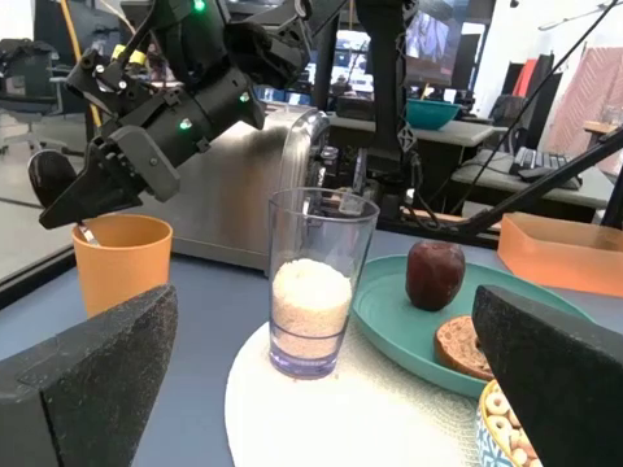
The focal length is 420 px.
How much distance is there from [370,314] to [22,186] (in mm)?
3743

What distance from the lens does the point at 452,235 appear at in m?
0.773

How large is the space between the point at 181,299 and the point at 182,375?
12.6 cm

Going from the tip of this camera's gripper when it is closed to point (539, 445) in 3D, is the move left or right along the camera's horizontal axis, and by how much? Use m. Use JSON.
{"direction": "right", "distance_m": 0.042}

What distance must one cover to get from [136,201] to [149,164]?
0.068 m

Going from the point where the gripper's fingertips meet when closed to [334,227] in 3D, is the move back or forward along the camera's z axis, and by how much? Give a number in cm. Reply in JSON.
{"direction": "forward", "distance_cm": 20.0}

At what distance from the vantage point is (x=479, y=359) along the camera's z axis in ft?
1.239

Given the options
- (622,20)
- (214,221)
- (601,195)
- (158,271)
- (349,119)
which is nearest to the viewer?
(158,271)

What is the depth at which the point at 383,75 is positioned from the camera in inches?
24.99

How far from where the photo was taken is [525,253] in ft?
2.068

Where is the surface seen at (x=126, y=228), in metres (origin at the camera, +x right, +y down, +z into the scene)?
(-0.173, -0.004, 0.384)

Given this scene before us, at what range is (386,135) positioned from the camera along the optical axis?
704 millimetres

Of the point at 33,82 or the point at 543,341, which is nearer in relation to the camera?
the point at 543,341

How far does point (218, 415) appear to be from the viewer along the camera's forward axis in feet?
1.032

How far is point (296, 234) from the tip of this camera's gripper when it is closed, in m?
0.208

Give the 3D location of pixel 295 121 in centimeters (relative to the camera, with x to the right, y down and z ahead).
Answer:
(-2.1, -13.8, 51.9)

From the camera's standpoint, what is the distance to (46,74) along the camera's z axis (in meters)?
3.881

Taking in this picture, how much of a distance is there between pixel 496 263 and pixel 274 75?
1.564 ft

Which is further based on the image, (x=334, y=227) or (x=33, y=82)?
(x=33, y=82)

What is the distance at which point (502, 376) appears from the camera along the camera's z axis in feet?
0.317

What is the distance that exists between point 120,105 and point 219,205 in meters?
0.197

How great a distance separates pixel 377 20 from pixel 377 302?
1.245 feet

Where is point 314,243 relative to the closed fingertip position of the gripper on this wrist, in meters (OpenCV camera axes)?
(-0.002, -0.013, 0.206)

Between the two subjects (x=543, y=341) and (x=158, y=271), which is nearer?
(x=543, y=341)

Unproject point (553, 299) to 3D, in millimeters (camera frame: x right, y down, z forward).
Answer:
(275, 75, 491)

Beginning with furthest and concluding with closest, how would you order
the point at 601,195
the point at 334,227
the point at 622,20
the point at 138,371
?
the point at 622,20 → the point at 601,195 → the point at 334,227 → the point at 138,371

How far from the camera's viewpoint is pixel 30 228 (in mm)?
2553
